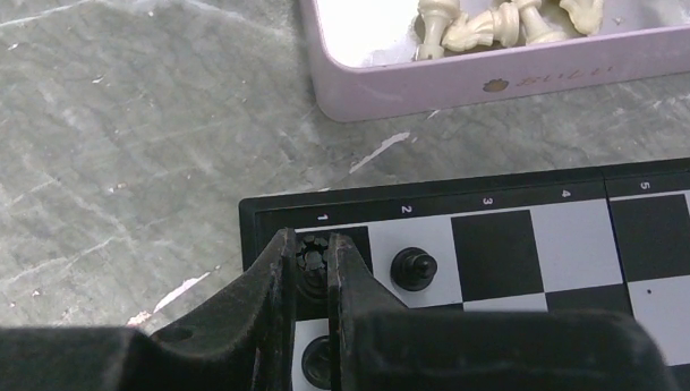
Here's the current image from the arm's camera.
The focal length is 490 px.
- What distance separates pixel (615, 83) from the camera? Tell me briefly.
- From the lens, pixel (615, 83) is about 8.7in away.
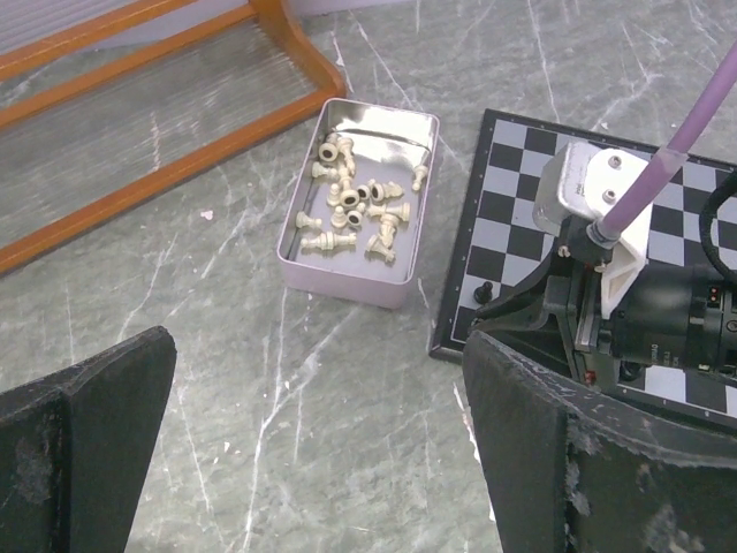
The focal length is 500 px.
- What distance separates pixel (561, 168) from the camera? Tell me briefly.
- From the lens, pixel (561, 168) is about 9.4in away.
